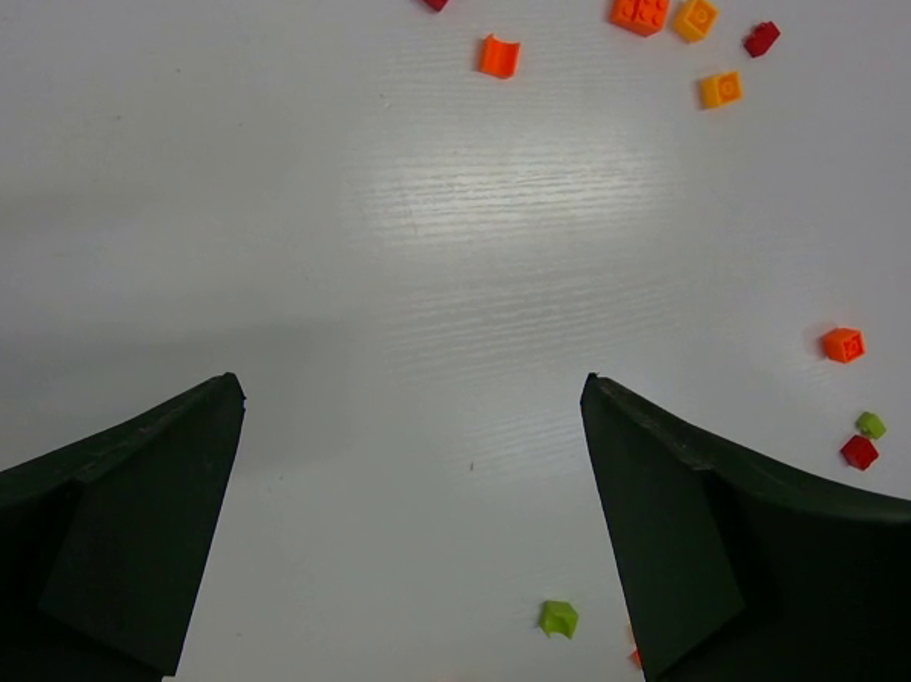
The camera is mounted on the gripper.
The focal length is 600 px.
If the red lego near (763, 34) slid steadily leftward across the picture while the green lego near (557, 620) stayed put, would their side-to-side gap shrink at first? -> Yes
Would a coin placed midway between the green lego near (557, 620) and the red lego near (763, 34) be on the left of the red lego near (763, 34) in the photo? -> Yes
